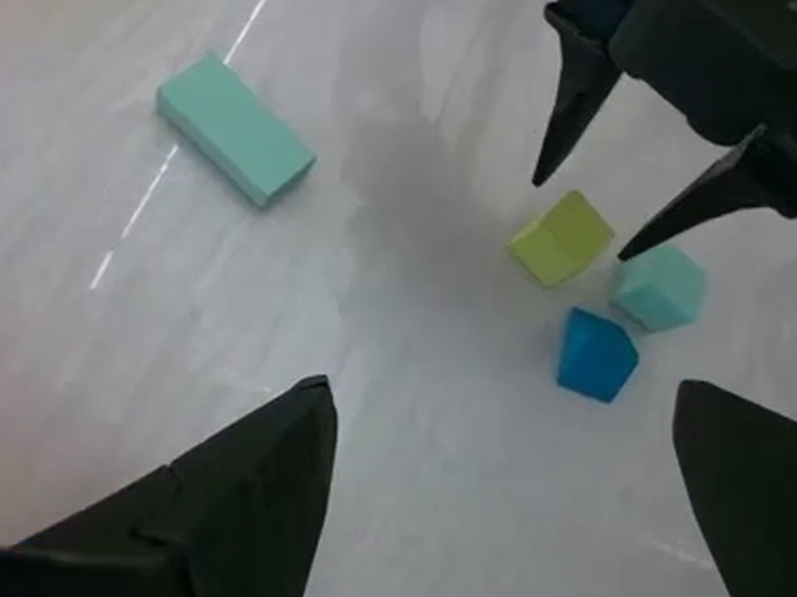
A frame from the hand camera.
If someone behind the camera can't find the mint-teal block @ (213, 109), should I say check to the right or left of the blue round-sided block @ (598, 358)?
left
If the mint-teal block @ (213, 109) and the blue round-sided block @ (598, 358) were both pushed rightward across the camera's view, which of the mint-teal block @ (213, 109) or the blue round-sided block @ (598, 358) would be in the lead?
the blue round-sided block
Turn the image upside down: which of the mint-teal block @ (213, 109) or the blue round-sided block @ (598, 358) would now appear higher?
the blue round-sided block
